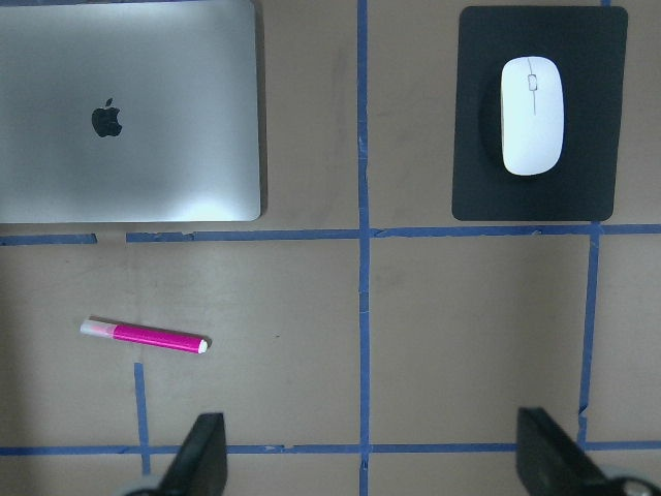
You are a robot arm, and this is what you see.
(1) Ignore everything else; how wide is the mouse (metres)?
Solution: 0.058
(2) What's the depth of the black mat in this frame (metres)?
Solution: 0.482
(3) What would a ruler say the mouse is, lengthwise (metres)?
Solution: 0.110
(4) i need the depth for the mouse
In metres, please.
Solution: 0.446
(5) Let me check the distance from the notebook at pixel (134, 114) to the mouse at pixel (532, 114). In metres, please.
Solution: 0.380
